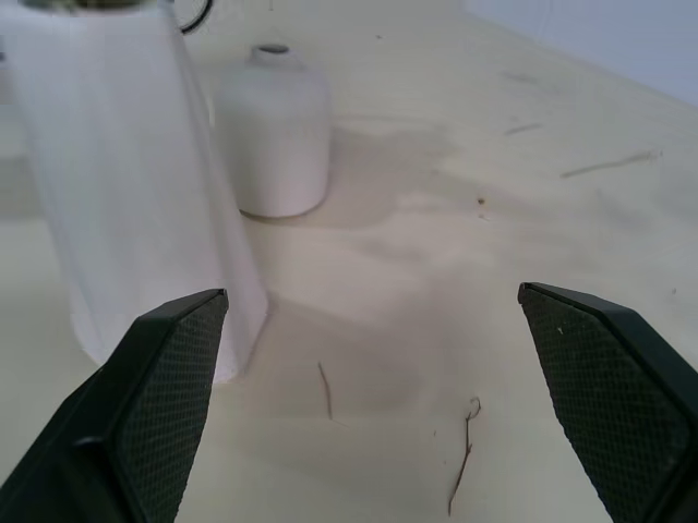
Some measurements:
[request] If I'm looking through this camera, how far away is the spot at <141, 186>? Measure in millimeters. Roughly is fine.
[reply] 124 mm
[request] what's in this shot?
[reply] Two black gripper fingers over a pale surface with a tall white tapered object, a small white vase-like container and some bits of dry twig.
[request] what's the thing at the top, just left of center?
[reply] It's a small, rounded white container with a narrow neck, like a little vase.
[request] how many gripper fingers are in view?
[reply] two
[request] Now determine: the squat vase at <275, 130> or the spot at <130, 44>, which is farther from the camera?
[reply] The squat vase at <275, 130>
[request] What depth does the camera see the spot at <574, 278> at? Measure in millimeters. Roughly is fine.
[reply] 272 mm
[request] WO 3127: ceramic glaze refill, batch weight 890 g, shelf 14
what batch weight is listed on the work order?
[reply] The batch weight is listed as 890 g.
